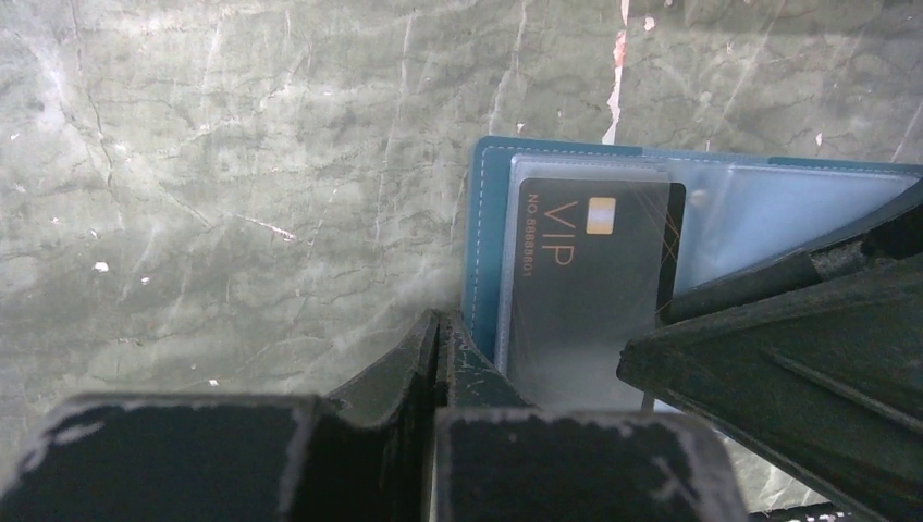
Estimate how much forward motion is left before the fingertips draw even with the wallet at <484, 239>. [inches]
0.7 in.
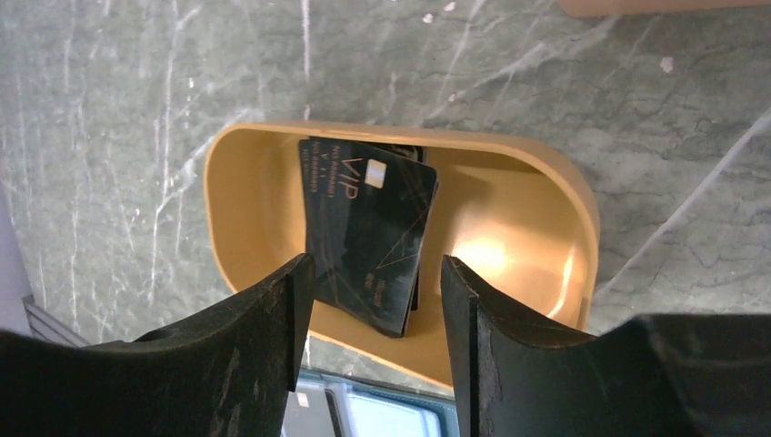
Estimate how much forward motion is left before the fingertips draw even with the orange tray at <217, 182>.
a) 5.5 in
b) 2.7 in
b)
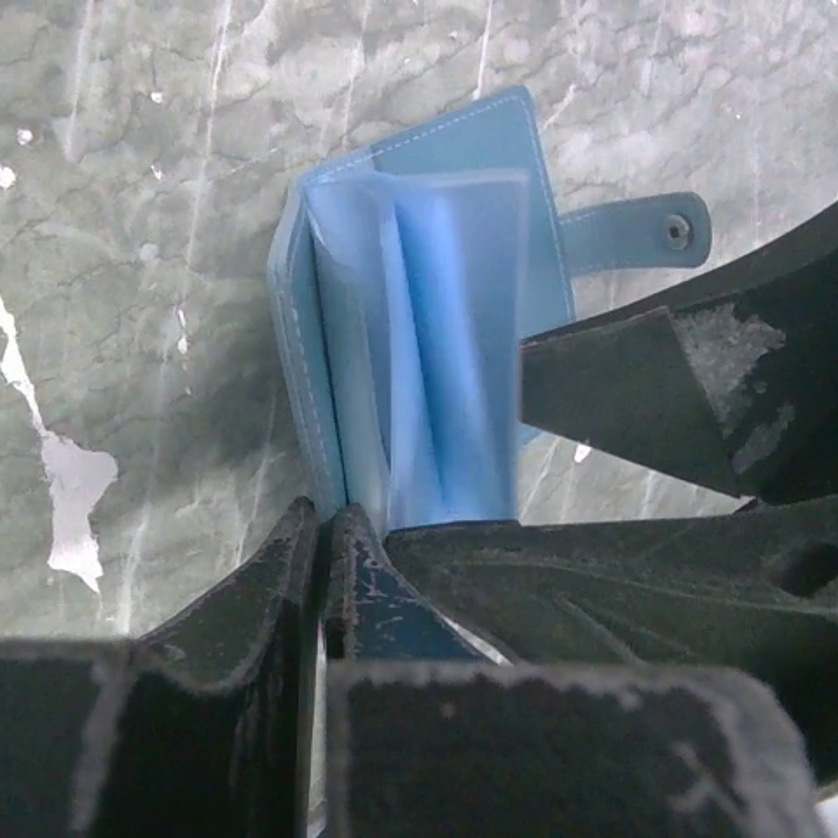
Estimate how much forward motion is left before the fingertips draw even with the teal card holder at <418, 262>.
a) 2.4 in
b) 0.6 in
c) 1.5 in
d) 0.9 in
c)
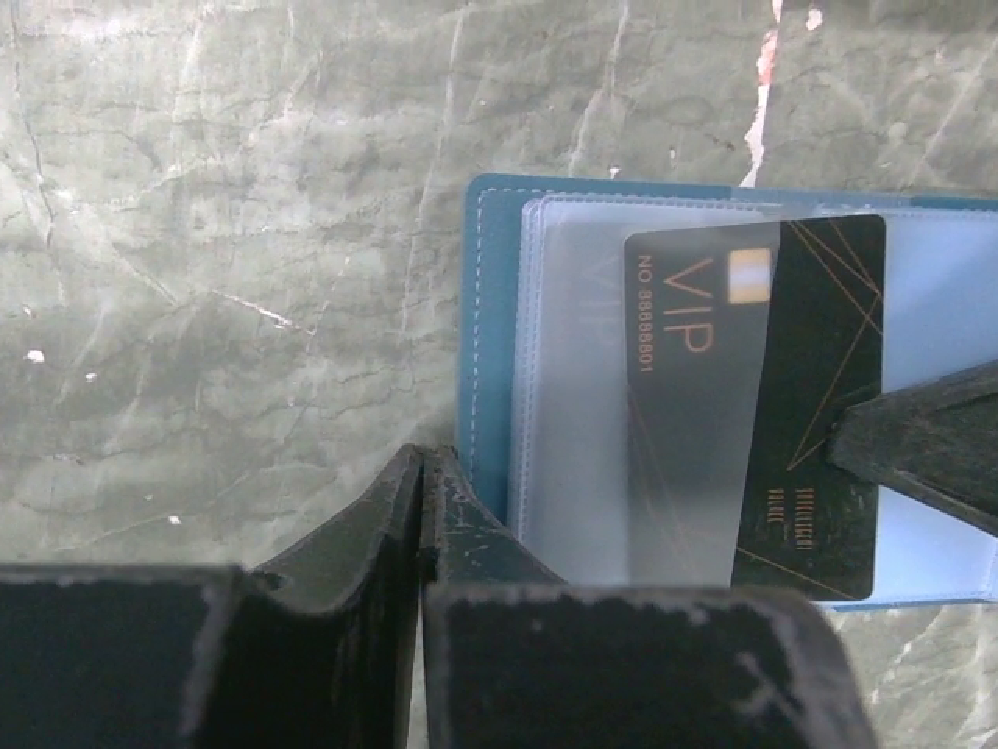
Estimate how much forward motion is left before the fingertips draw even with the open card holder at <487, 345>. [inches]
0.7 in.
